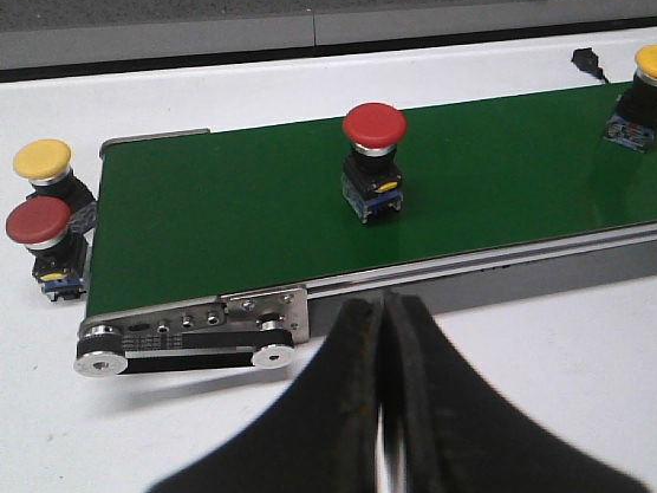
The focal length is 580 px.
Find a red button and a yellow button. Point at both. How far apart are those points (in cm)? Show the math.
Red button: at (376, 125), depth ≈ 34.5 cm
Yellow button: at (43, 159), depth ≈ 41.7 cm
Gap in the image plane ≈ 23.9 cm
Depth gap = 41.7 - 34.5 = 7.2 cm
Distance = sqrt(gap in the image plane^2 + depth gap^2) = sqrt(23.9^2 + 7.2^2) = 25.0 cm
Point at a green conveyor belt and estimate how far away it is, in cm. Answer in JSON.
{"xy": [234, 211], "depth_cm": 39.8}
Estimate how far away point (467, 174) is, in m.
0.428
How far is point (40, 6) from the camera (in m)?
0.535
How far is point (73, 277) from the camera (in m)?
0.408
